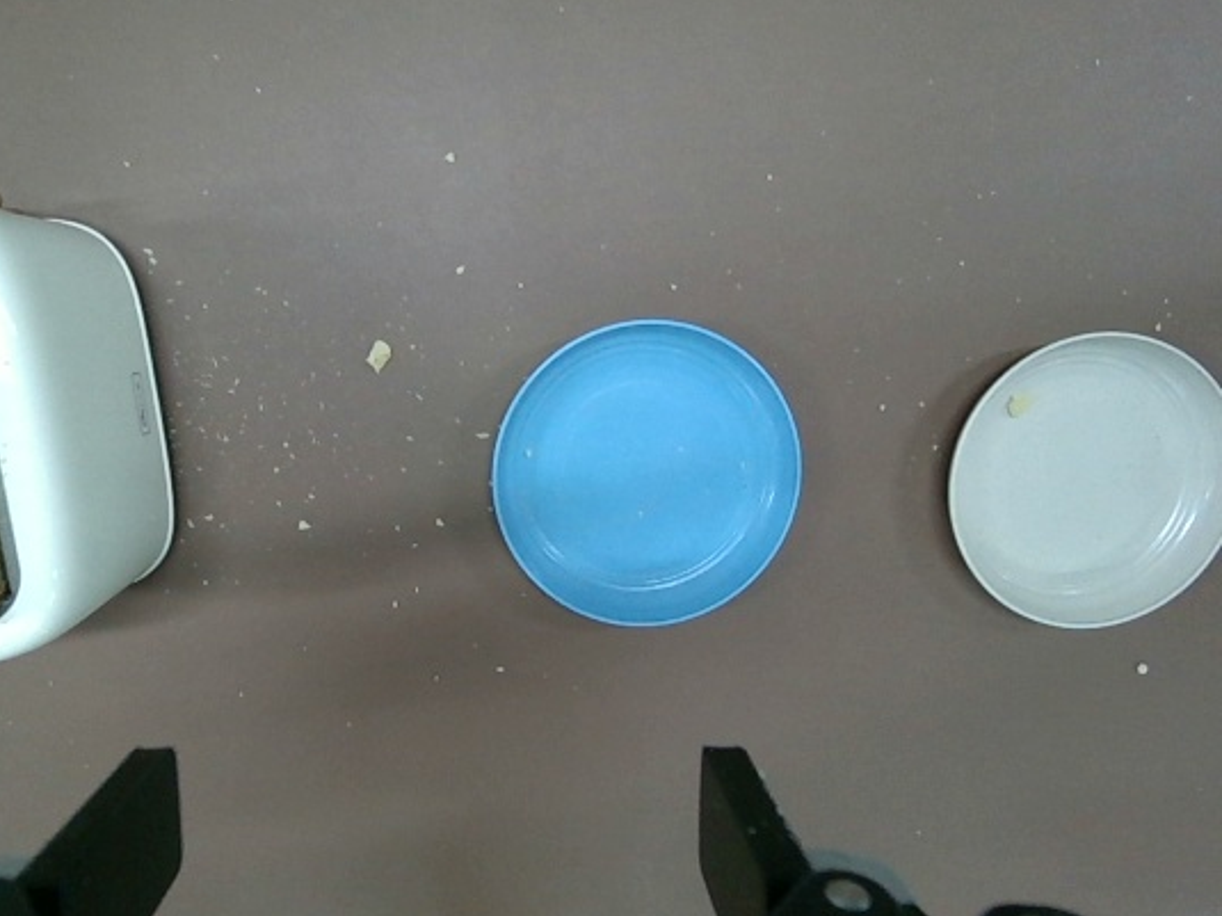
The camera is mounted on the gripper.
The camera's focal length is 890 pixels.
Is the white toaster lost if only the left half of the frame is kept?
no
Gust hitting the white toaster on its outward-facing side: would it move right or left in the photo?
right
